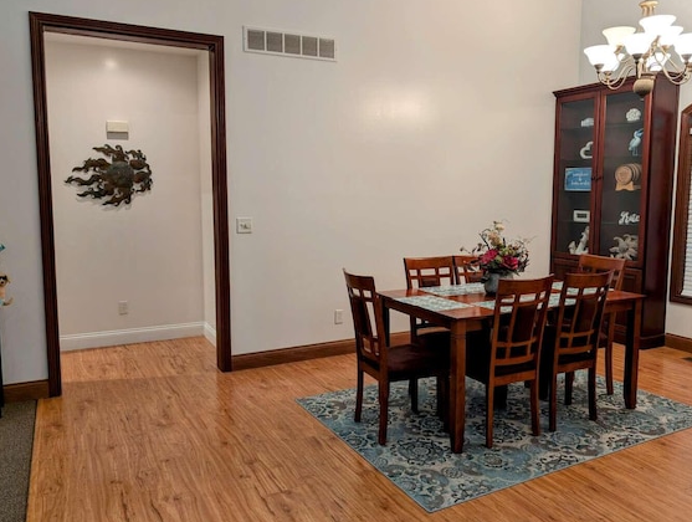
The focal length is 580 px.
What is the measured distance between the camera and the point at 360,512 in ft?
8.53

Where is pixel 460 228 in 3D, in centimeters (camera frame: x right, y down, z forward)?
(108, -31, 547)

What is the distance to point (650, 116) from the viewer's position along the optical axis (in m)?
4.92

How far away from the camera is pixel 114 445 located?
10.8 ft

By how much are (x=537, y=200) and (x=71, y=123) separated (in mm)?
4430

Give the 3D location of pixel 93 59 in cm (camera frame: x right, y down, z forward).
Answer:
(-219, -175, 507)

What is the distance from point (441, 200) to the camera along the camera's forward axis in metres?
5.34

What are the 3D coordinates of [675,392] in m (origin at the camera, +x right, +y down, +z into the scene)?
(2.33, 0.93, 4.10)

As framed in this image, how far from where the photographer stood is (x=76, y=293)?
521 cm

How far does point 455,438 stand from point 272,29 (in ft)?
10.6

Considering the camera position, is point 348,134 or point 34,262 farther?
point 348,134

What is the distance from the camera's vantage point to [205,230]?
556 centimetres

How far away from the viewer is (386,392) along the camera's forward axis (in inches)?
126

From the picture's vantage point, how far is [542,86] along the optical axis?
5714mm

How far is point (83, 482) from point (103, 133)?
3.29 meters

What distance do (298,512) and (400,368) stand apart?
3.16 feet

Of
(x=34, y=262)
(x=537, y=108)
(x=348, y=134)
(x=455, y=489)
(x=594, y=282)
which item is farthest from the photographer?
(x=537, y=108)

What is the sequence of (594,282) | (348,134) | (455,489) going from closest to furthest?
1. (455,489)
2. (594,282)
3. (348,134)

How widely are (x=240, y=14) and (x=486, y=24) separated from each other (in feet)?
7.73

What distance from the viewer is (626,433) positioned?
11.1ft

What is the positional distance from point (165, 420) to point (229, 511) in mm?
1191

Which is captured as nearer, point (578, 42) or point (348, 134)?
point (348, 134)
